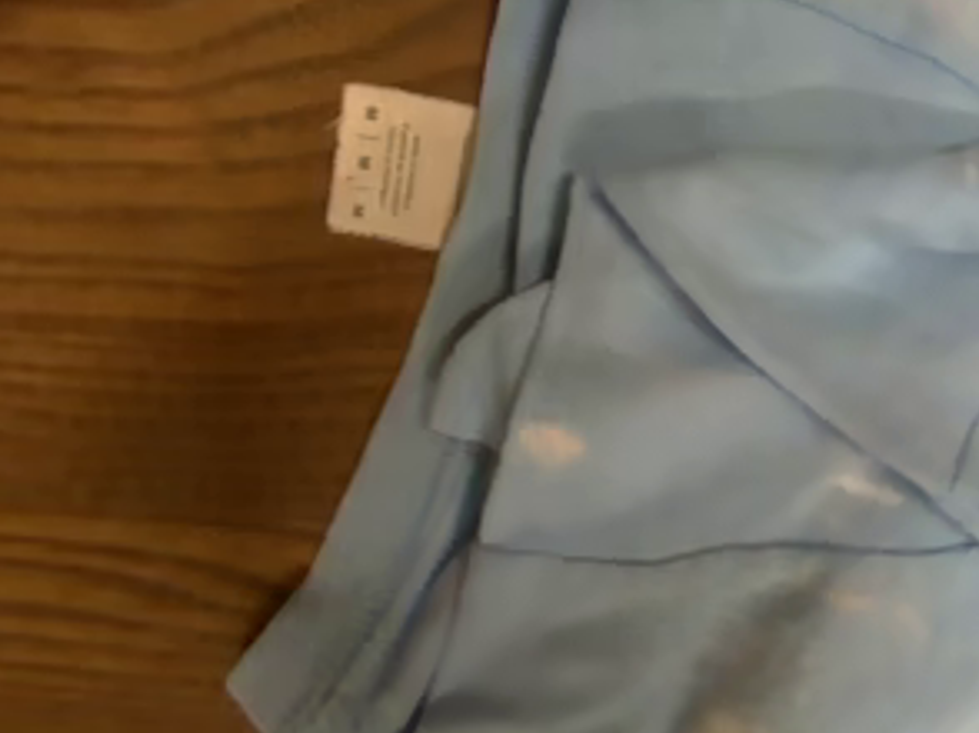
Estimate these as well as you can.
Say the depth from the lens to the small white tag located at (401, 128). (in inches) 7.8
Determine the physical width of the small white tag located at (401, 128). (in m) 0.023
